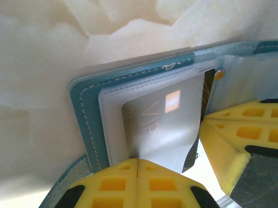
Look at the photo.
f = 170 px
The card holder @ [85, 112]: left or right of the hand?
Left, I think.

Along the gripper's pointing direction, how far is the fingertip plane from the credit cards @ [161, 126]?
0.006 meters from the fingertips.

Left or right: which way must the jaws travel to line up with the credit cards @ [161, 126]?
Right, I think.

